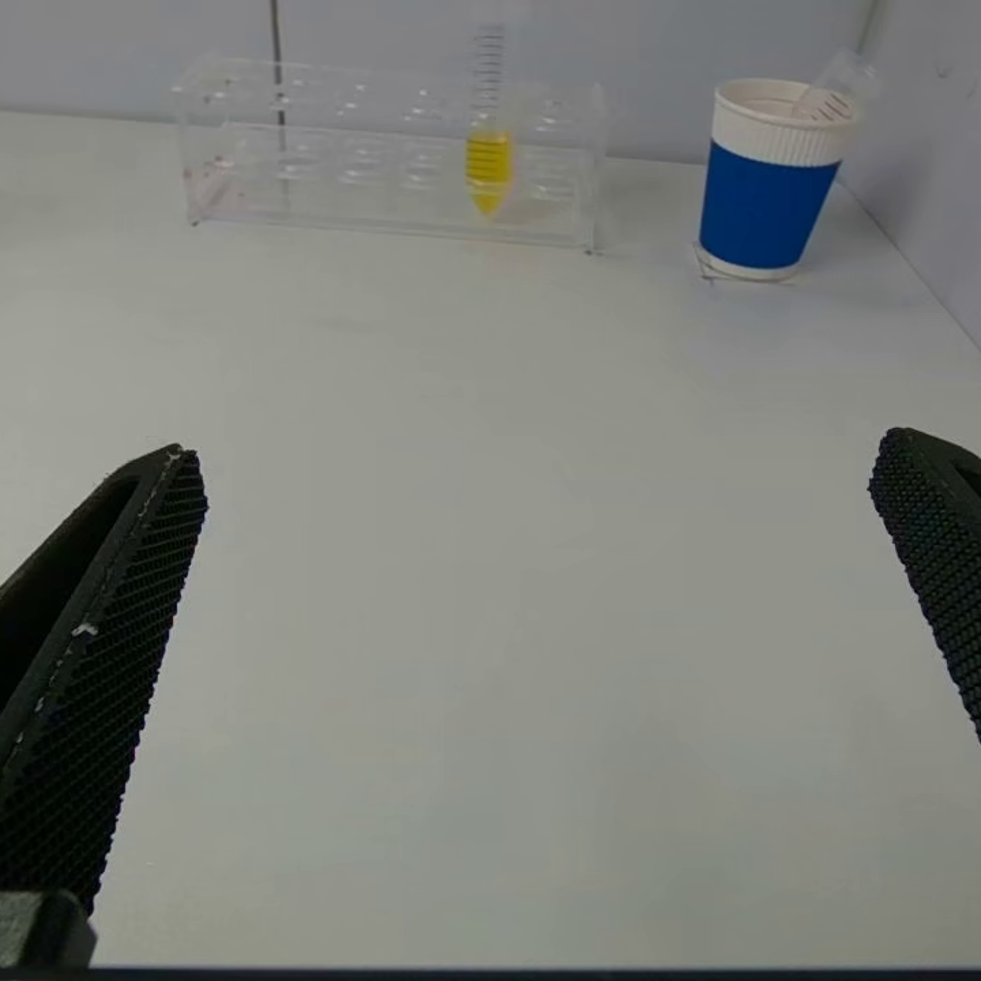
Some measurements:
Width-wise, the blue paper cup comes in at 63 mm.
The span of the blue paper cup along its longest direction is 110 mm.
